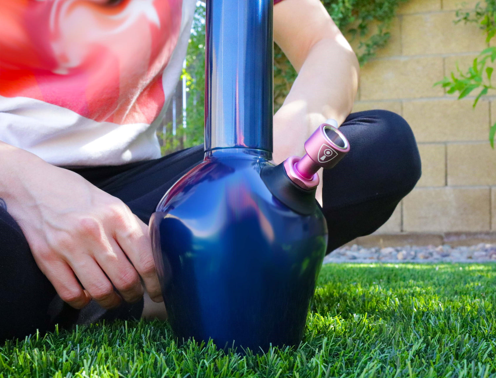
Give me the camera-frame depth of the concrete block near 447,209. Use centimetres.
308.4 cm
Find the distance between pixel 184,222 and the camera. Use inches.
29.5 in
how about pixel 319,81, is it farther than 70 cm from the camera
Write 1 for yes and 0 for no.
1
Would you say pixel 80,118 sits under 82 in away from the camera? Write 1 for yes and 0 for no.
1
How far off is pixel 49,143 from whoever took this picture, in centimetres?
99.7 cm
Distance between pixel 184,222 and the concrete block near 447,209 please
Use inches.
99.9 in
